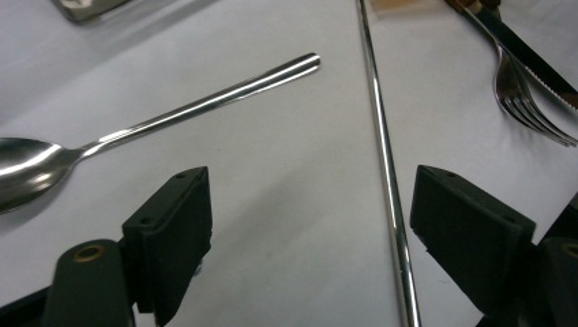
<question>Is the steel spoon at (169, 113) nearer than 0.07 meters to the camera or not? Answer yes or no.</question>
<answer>No</answer>
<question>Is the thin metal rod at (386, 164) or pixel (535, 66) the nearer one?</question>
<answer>thin metal rod at (386, 164)</answer>
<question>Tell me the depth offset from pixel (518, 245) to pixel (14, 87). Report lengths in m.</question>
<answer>0.082</answer>
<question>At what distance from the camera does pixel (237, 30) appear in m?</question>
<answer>0.171</answer>
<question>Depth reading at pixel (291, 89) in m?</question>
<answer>0.164</answer>
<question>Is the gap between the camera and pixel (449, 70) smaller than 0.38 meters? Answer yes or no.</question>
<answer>Yes</answer>
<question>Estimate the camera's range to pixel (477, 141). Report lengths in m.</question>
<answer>0.170</answer>
